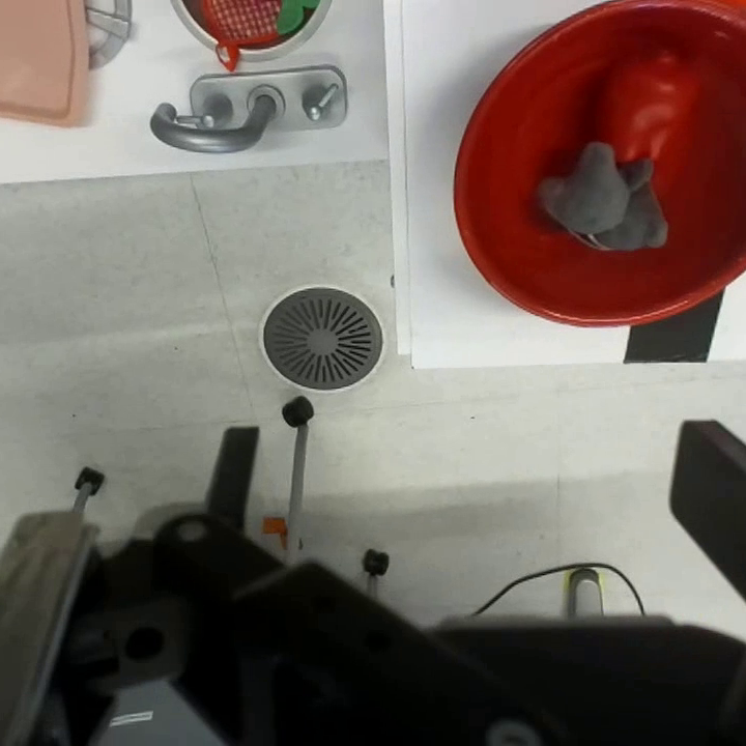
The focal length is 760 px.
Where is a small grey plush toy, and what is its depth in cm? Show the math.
Location: (600, 203)
Edge pixels: (557, 178), (665, 220)
Size in the image = √((665 - 557)² + (220 - 178)²) = 116 px
True size ≈ 5.9 cm
Distance = focal length · true size / size in the image = 760 · 5.9 / 116 = 38.7 cm
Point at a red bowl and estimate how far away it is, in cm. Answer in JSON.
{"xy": [734, 164], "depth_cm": 37.7}
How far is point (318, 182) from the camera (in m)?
1.313
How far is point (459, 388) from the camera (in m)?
1.523
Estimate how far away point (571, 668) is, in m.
0.088
